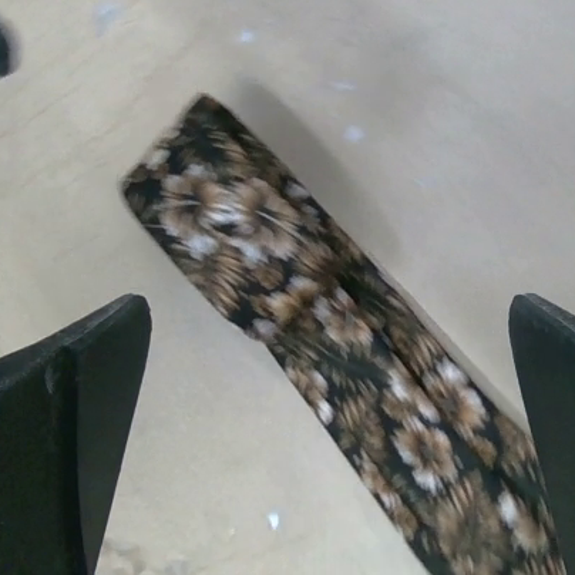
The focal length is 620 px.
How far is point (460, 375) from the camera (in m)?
0.228
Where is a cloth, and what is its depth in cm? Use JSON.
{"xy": [441, 457], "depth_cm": 22.5}
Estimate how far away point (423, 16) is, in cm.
25.2
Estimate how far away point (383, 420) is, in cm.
23.4
